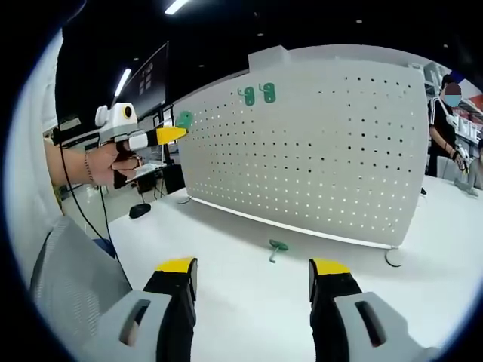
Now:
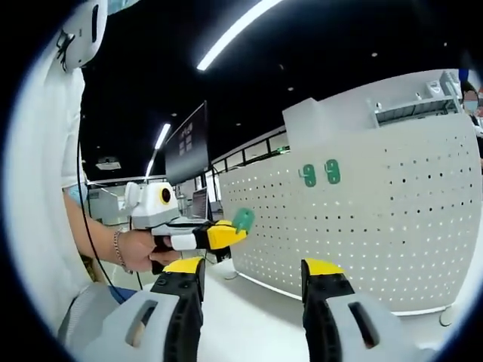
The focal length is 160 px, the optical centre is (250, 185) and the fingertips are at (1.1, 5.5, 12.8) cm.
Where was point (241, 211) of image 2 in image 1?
[183, 115]
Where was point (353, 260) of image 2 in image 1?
[298, 185]
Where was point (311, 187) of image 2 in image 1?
[250, 105]
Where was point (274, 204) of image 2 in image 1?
[219, 123]
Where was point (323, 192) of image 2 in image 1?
[260, 110]
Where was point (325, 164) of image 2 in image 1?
[263, 86]
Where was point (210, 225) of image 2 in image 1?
[158, 129]
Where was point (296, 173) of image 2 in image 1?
[238, 95]
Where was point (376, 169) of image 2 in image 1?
[312, 93]
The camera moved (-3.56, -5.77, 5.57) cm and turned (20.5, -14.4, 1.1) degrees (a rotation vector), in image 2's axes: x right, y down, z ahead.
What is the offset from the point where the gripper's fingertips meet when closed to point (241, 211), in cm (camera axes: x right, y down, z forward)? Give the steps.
Same point in image 1: (183, 115)
Lens distortion: too large to triangulate
Estimated depth: about 20.7 cm
Right of the camera: about -1.1 cm
Down from the camera: about 3.5 cm
From the fingertips = (right, down, depth) - fingertips = (-1.1, 3.5, 20.7) - (1.1, 5.5, 12.8) = (-2.2, -2.0, 7.9) cm
Is that point where the fingertips would close? no
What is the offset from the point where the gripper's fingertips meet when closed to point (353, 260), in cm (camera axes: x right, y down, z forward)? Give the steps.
Same point in image 1: (298, 185)
Lens distortion: too large to triangulate
Estimated depth: about 23.2 cm
Right of the camera: about 19.6 cm
Down from the camera: about 14.2 cm
From the fingertips = (right, down, depth) - fingertips = (19.6, 14.2, 23.2) - (1.1, 5.5, 12.8) = (18.5, 8.7, 10.4) cm
Is that point where the fingertips would close? no
